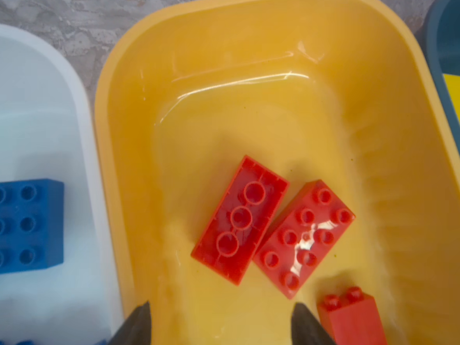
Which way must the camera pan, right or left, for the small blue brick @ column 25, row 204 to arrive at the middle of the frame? Left
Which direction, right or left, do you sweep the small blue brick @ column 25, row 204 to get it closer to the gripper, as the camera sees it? Right
